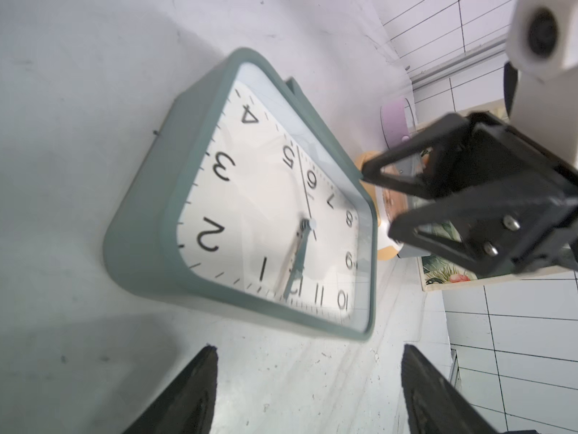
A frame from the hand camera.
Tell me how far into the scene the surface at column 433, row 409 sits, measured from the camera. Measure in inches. 3 inches
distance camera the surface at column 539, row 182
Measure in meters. 0.12 meters
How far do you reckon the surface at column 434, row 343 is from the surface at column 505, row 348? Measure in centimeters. 27 centimeters
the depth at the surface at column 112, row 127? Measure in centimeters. 10 centimeters
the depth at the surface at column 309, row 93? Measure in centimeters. 21 centimeters
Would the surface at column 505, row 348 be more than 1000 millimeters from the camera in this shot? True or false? false
